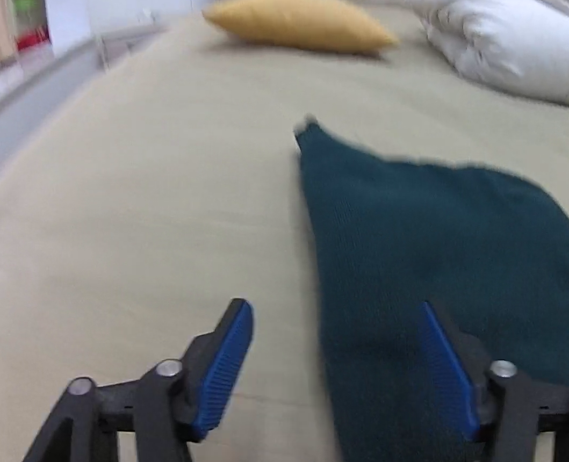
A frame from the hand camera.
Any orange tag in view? No
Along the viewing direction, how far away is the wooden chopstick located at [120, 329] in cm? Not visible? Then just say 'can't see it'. can't see it
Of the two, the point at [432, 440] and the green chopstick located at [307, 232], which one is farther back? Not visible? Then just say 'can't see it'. can't see it
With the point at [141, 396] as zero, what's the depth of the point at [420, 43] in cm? Approximately 73.2 cm
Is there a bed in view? Yes
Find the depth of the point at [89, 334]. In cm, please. Approximately 18.3 cm
